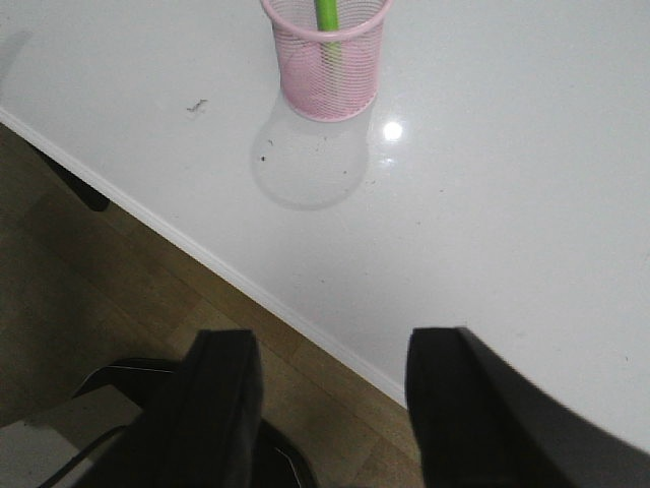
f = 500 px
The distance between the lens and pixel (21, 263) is 125.1 cm.
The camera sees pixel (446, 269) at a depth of 35.7 cm.
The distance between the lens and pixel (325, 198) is 37.9 cm.
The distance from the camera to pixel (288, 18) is 33.8 cm.
